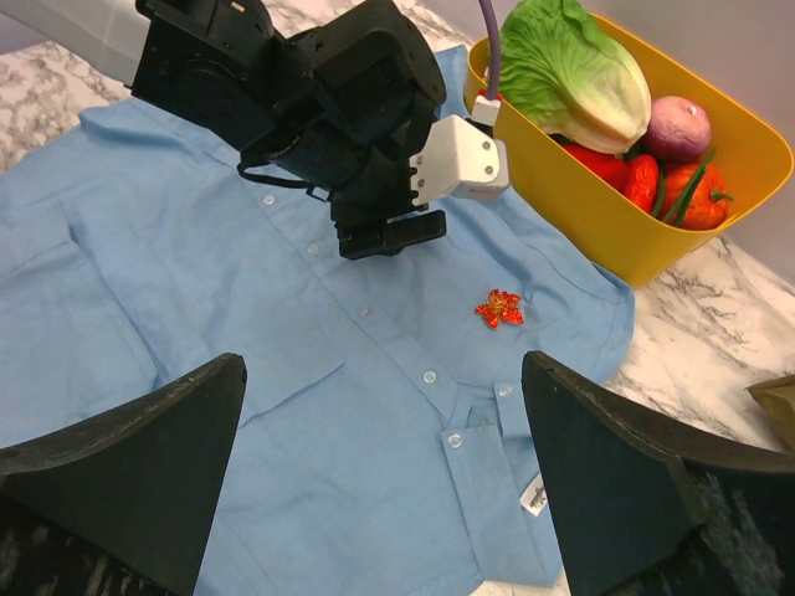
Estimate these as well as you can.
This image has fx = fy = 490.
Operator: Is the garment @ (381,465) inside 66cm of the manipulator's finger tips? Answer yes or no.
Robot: Yes
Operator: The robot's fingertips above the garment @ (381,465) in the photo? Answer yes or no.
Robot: Yes.
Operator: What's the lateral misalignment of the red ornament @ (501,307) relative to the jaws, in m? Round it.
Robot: My estimate is 0.11m right.
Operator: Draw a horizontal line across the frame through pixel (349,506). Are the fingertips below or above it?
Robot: The fingertips appear above pixel (349,506) in the frame.
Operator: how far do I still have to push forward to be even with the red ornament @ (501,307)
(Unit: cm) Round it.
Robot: Looks like 22cm.
